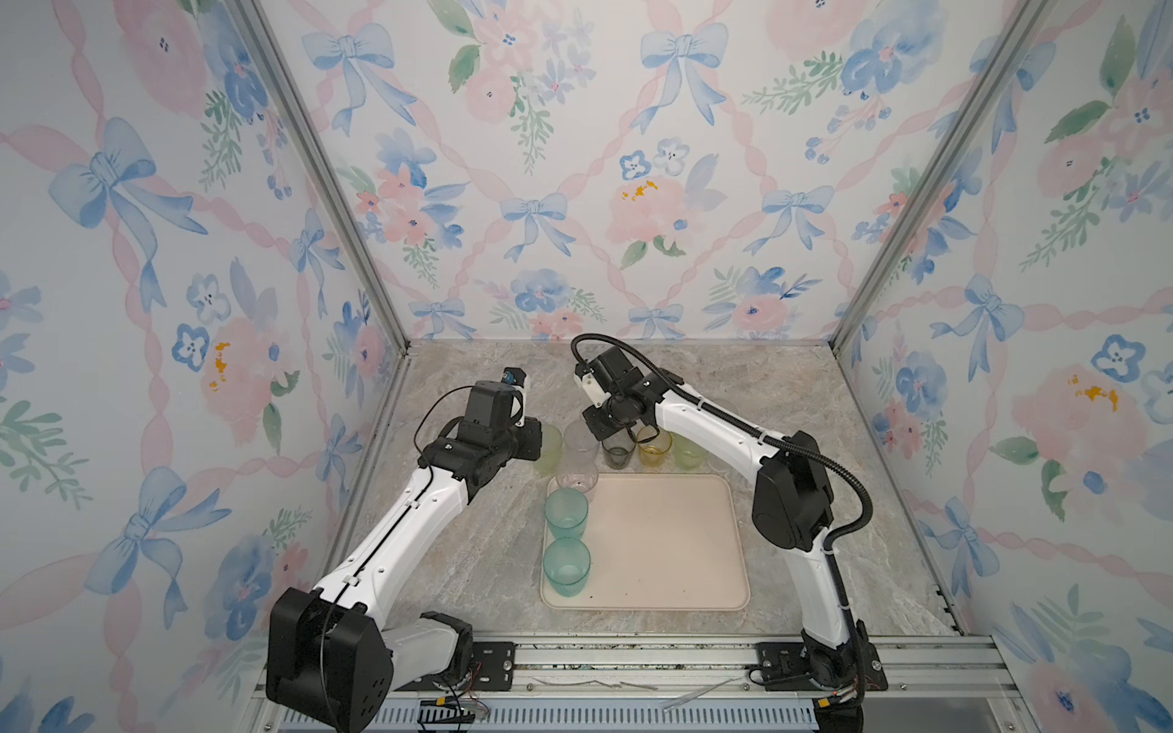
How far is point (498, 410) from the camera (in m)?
0.636
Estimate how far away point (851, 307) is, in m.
1.187
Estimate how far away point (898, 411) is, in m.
1.051
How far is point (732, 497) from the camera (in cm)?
94.8
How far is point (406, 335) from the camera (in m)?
1.268
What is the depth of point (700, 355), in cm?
123.0
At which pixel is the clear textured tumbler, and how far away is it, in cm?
(580, 473), 95.6 cm
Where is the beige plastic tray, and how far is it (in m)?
(673, 543), 0.890 m
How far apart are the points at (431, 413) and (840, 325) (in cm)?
110.1
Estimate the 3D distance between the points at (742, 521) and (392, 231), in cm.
98.6
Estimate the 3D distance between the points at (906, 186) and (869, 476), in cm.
61.8
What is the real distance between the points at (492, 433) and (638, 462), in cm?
46.3
